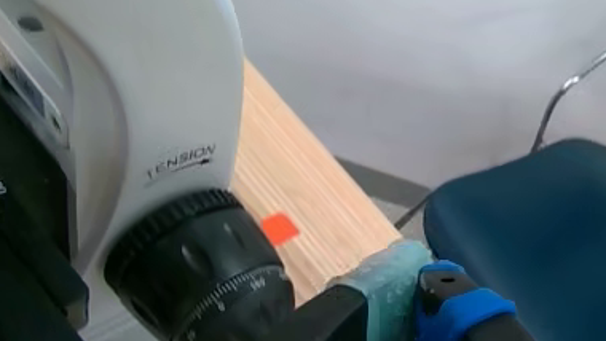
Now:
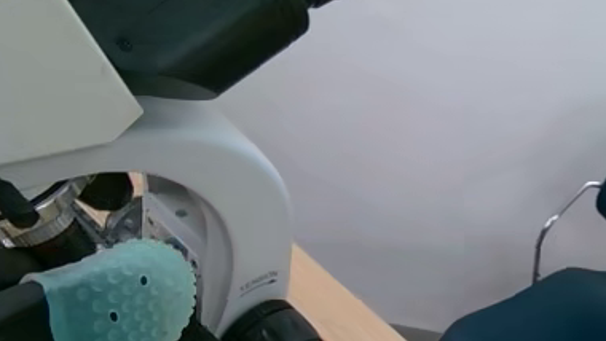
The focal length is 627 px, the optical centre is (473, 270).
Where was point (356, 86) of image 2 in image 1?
out of view
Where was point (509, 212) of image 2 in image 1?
[520, 63]
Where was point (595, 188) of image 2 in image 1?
out of view
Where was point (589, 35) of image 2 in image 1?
out of view
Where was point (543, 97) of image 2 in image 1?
out of view
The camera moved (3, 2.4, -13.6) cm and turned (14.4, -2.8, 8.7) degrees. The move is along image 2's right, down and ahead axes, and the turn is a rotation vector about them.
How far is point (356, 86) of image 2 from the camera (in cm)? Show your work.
In image 1: out of view, so can't triangulate
Depth by eye ≈ 113.5 cm
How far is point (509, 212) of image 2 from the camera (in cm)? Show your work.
In image 1: (520, 63)
Lens distortion: small
Without the rotation = (520, 63) rotated by (-14.4, 2.8, -8.7) degrees = (529, 220)
Disparity in x = 529 - 509 = 20 px
Pixels from centre = 529 - 473 = 56 px
Depth = (focal length · move right - pixels from centre · move ahead) / disparity = (627 · 3 - 56 · (-13.6)) / 20 = (1881 - (-761.6)) / 20 = 2642.6 / 20 = 132.1 cm
